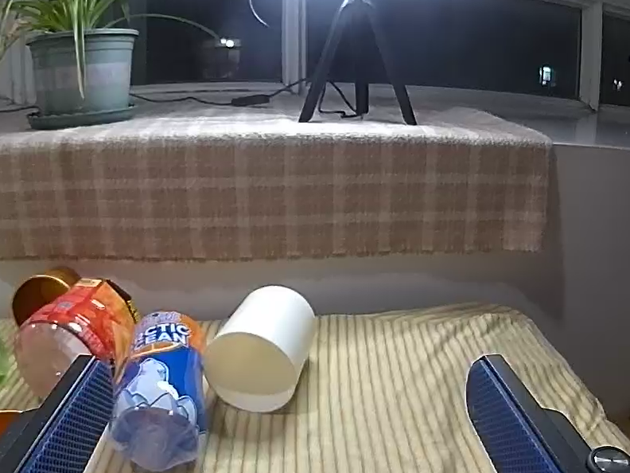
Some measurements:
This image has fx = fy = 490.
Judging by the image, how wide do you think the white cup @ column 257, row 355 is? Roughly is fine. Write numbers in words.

seven centimetres

